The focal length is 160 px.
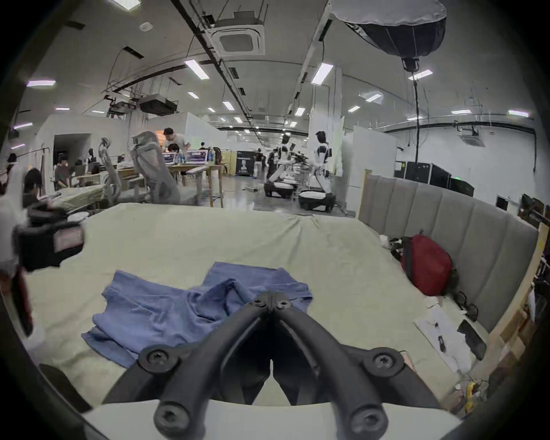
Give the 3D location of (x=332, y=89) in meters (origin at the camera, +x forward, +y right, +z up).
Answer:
(4.553, 2.123, 4.851)

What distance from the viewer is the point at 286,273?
470 millimetres

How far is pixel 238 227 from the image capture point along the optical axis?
804 millimetres

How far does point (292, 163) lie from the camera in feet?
11.799

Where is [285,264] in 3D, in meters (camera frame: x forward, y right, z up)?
(0.533, 0.034, -0.149)

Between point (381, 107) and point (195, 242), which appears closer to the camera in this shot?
point (195, 242)

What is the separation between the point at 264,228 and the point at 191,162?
5.988 feet

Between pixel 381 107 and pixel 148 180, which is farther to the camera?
pixel 381 107

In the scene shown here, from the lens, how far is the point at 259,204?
127.32 inches

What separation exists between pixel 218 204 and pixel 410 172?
4.627 m

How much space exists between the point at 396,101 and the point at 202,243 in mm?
8859

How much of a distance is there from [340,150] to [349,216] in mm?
1588

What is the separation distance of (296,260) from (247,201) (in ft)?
9.843

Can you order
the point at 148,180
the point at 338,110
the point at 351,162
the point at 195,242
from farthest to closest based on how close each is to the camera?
the point at 338,110, the point at 351,162, the point at 148,180, the point at 195,242

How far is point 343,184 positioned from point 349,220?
2.495m

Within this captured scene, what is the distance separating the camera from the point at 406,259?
49.2 centimetres

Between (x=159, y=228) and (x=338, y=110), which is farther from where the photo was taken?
(x=338, y=110)

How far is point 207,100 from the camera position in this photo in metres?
5.817

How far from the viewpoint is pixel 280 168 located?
379.2cm

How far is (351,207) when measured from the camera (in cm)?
305.9

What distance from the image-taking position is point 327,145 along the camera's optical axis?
2778 mm

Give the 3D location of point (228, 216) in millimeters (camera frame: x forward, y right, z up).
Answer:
(944, -278, 25)

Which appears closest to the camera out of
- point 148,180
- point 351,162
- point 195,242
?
point 195,242
